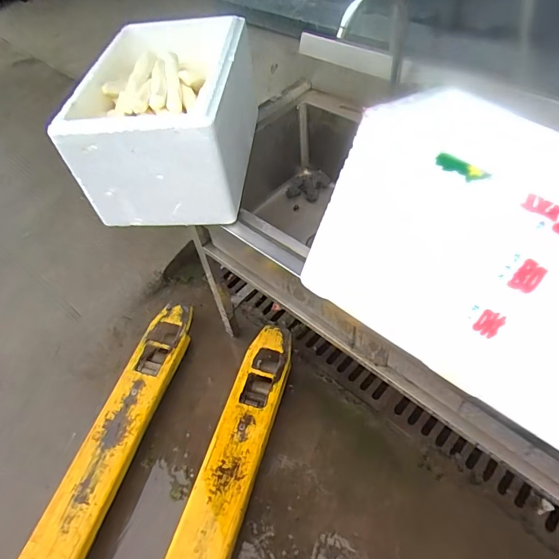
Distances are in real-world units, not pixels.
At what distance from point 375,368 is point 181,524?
67.4 centimetres

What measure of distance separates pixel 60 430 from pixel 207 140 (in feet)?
3.613

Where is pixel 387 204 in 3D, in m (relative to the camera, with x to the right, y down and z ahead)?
(0.115, -0.081, 0.433)

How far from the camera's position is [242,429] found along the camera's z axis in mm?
1201

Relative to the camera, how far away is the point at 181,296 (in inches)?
64.91

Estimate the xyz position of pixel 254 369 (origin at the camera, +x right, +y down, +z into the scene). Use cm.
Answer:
(-8.2, 29.3, 132.2)

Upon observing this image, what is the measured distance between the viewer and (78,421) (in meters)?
1.345

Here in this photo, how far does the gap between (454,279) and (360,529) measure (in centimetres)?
98.5

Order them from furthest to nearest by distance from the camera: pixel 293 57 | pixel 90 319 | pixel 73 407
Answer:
pixel 90 319, pixel 73 407, pixel 293 57

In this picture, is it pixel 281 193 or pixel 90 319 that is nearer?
pixel 281 193

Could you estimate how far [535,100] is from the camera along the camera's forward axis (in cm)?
79.3

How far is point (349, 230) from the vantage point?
0.475 metres

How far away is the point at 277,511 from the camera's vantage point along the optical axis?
3.766ft

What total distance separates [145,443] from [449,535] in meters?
0.912

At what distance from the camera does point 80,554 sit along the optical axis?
1.018m

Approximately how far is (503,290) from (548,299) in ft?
0.122

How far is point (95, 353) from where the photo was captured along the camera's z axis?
1.525 metres

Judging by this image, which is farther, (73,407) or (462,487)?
(73,407)

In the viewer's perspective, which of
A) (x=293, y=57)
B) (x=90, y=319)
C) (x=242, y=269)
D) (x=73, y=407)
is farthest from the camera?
(x=90, y=319)

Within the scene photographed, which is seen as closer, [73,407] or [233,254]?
[233,254]

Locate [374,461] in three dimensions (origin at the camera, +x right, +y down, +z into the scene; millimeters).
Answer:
(287, 548, 1222)

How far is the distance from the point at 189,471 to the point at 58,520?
349 millimetres

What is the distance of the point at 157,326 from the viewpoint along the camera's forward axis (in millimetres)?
1450
